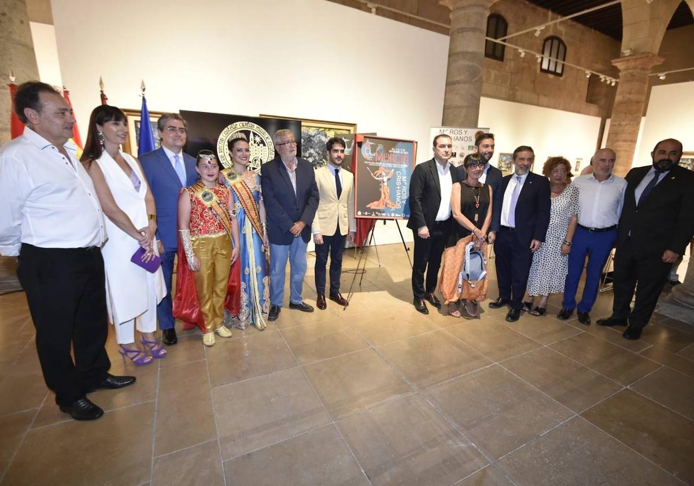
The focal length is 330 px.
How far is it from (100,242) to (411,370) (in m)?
2.37

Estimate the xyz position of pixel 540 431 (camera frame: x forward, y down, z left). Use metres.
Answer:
(2.04, 1.18, -1.21)

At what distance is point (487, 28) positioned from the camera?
9898mm

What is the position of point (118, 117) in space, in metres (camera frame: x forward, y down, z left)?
(2.23, -0.86, 1.56)

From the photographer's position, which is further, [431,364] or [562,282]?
[562,282]

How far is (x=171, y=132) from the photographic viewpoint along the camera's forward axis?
2615 millimetres

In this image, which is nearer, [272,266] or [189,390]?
[189,390]

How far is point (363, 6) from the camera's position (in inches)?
289

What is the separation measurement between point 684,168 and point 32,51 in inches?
284

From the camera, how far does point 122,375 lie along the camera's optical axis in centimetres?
251

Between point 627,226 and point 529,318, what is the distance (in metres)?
1.32

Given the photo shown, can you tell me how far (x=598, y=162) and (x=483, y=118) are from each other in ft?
19.5

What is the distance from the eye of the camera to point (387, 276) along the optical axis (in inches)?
194

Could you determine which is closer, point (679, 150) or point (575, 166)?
point (679, 150)

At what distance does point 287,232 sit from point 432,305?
1948 millimetres

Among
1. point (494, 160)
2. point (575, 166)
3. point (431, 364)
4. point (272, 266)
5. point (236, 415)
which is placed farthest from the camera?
point (575, 166)

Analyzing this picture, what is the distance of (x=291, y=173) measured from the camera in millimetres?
3246

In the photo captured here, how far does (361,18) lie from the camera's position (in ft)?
18.3

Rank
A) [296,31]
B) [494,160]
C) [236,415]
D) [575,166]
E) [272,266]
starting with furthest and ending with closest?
[575,166] > [494,160] > [296,31] > [272,266] > [236,415]

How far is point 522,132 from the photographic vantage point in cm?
932

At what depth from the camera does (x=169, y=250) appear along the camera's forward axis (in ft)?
9.17

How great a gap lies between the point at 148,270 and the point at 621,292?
178 inches

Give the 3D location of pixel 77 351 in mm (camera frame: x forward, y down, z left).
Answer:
(2139, 712, 1772)
